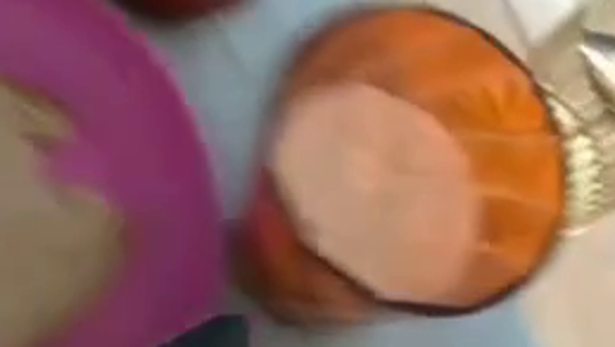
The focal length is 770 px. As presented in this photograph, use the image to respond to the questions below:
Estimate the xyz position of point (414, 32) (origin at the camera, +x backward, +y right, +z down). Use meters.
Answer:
(-0.226, 0.032, -0.041)

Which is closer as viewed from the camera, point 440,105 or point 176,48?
point 440,105

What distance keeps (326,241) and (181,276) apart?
64 millimetres

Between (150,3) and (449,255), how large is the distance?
14.4 cm

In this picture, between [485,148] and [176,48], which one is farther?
[176,48]

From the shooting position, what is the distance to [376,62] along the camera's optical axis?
23.9 centimetres

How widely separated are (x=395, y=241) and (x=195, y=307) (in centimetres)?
7.1

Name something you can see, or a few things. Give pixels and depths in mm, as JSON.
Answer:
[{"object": "orange cup", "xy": [395, 188], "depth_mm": 242}]

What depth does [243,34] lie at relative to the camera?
32.8cm

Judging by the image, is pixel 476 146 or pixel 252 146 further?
pixel 252 146

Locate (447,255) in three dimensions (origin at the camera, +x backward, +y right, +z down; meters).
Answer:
(-0.240, 0.045, 0.026)

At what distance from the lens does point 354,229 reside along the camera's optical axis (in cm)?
23.2

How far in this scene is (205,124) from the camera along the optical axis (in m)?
0.311

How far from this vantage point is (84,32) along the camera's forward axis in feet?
0.949

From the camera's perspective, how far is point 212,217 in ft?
0.888

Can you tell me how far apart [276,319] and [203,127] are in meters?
0.080

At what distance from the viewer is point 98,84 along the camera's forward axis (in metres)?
0.290

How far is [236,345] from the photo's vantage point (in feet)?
0.329
